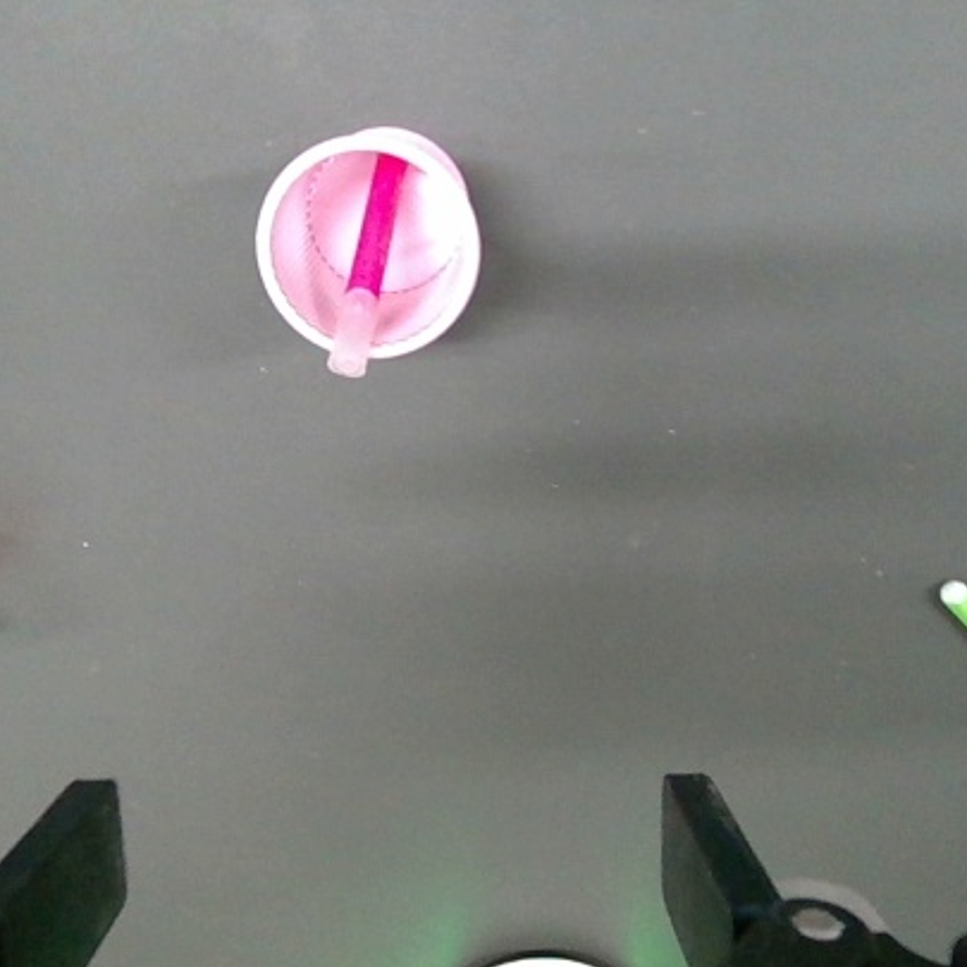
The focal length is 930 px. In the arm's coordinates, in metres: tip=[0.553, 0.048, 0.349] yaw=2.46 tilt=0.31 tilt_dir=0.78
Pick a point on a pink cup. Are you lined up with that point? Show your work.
Pink cup: at (433, 304)
Spot straight below the gripper: (454, 344)
Gap right in the image ≈ -0.007 m
Gap up in the image ≈ 0.034 m
Image right, in the arm's axes = (cos(yaw), sin(yaw)) = (cos(2.46), sin(2.46)) = (-0.777, 0.630)
Image up, in the arm's axes = (-sin(yaw), cos(yaw)) = (-0.630, -0.777)
Move = gap right × image right + gap up × image up = -0.007 × (-0.777, 0.630) + 0.034 × (-0.630, -0.777) = (-0.016, -0.031) m
New position = tip + move = (0.553, 0.048) + (-0.016, -0.031) = (0.537, 0.017) m
Length of the move = √((-0.016)² + (-0.031)²) = 0.035 m
Lined up (within 0.02 m)? 0.035 ≥ 0.02, so no
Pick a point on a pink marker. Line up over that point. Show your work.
Pink marker: at (364, 287)
Spot straight below the gripper: (454, 344)
Gap right in the image ≈ -0.034 m
Gap up in the image ≈ 0.047 m
Image right, in the arm's axes = (cos(yaw), sin(yaw)) = (cos(2.46), sin(2.46)) = (-0.777, 0.630)
Image up, in the arm's axes = (-sin(yaw), cos(yaw)) = (-0.630, -0.777)
Move = gap right × image right + gap up × image up = -0.034 × (-0.777, 0.630) + 0.047 × (-0.630, -0.777) = (-0.003, -0.058) m
New position = tip + move = (0.553, 0.048) + (-0.003, -0.058) = (0.550, -0.010) m
Length of the move = √((-0.003)² + (-0.058)²) = 0.058 m
Lined up before moving (within 0.02 m)? 0.058 ≥ 0.02, so no
